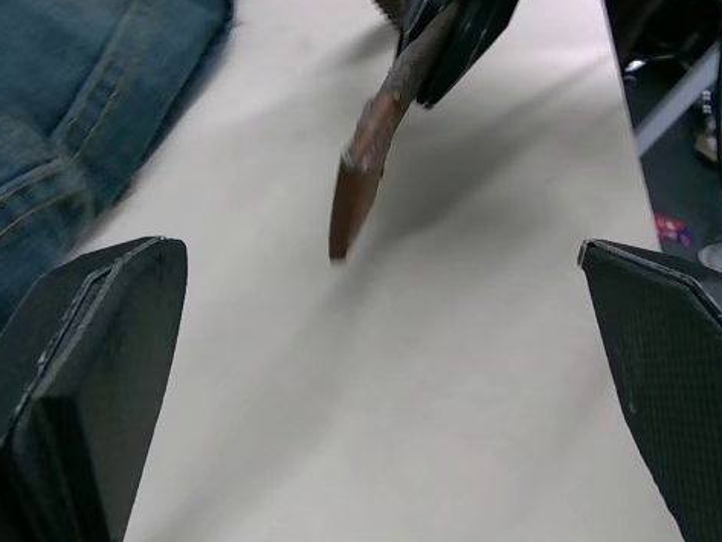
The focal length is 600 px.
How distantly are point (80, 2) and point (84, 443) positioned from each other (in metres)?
0.24

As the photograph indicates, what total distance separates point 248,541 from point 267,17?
24.8cm

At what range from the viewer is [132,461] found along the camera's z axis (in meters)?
0.07

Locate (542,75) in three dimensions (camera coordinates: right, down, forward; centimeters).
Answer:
(10.4, -11.2, 34.0)

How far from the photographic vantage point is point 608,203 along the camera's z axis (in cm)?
27.8

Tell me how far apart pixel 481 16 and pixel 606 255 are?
13.8 centimetres

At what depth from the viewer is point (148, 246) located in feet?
0.27

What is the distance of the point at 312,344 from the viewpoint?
186mm

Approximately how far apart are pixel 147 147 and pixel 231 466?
12.2 cm

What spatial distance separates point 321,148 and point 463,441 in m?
0.13

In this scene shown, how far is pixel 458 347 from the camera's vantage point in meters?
0.20

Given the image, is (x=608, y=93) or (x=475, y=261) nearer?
(x=475, y=261)

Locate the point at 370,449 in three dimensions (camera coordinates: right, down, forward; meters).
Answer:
(0.002, 0.049, 0.170)

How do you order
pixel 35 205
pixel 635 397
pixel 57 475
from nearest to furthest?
pixel 57 475 → pixel 635 397 → pixel 35 205

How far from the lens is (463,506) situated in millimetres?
167

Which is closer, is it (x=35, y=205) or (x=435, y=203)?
(x=35, y=205)

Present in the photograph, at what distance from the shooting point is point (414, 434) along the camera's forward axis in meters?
0.18

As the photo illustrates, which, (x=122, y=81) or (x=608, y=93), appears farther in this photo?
(x=608, y=93)

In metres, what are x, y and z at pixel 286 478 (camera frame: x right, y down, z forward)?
(-0.019, 0.054, 0.158)

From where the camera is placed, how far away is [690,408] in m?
0.07

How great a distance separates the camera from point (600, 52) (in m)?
0.38

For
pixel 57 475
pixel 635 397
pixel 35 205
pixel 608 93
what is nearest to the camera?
pixel 57 475

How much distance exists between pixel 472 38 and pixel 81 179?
0.14m
